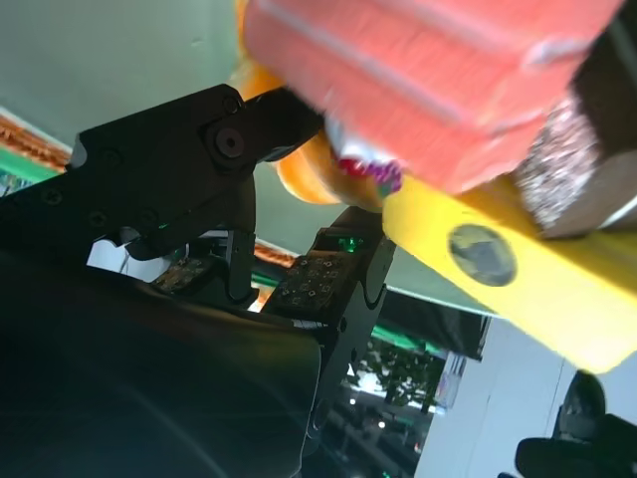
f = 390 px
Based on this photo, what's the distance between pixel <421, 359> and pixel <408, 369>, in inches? About 6.8 in.
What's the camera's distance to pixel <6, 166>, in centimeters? About 60.9 cm.
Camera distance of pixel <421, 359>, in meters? About 4.105 m.
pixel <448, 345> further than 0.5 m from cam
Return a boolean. True
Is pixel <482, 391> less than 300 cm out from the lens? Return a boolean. True
